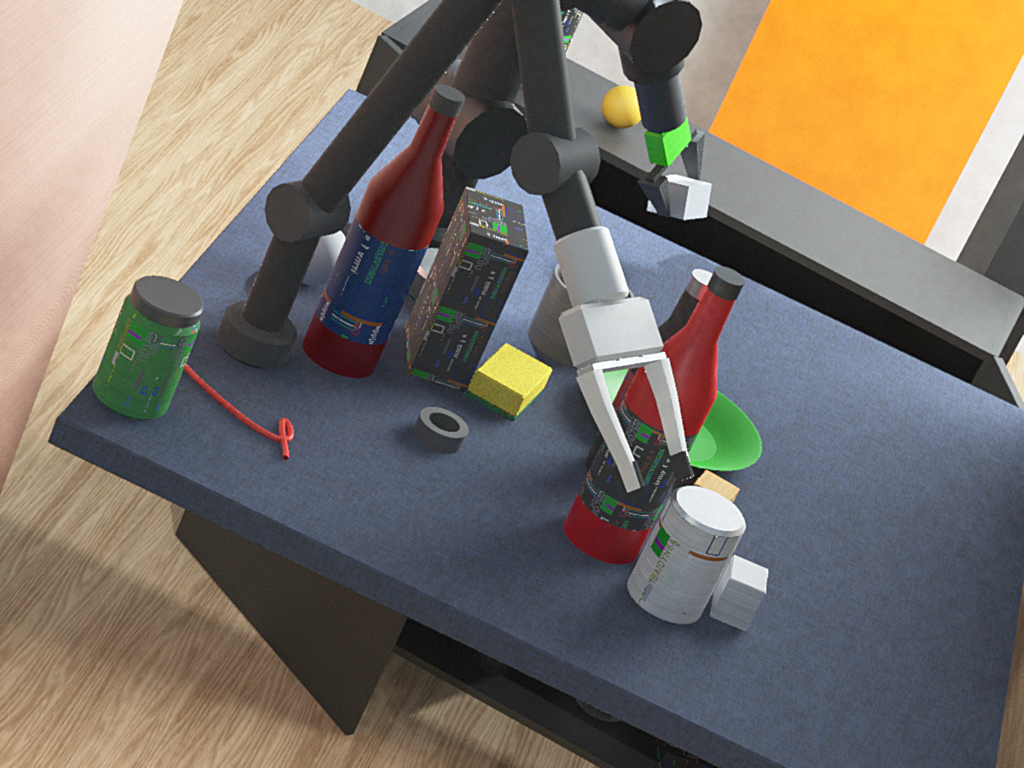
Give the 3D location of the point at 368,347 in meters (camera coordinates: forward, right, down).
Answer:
(2.838, -0.138, -0.035)

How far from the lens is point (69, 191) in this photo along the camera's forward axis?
3326mm

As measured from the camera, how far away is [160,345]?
2.59 meters

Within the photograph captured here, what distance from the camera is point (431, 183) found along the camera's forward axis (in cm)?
276.7

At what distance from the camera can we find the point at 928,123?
5.67 meters

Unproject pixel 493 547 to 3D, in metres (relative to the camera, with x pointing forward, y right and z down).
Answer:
(2.689, -0.017, 0.149)

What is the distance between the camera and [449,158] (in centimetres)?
307.3

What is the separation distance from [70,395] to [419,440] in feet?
5.62

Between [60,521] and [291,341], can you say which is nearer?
[291,341]

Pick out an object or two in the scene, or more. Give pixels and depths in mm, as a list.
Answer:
- block [739,593]: 2718 mm

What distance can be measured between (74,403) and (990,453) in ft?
3.70

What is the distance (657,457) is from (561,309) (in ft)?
1.24

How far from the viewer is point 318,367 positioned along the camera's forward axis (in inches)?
111.99

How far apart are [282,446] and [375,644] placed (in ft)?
4.09

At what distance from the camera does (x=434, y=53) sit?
102.63 inches

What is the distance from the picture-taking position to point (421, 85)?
8.629ft

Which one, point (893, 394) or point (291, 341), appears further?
point (893, 394)

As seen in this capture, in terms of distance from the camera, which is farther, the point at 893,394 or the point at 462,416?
the point at 893,394
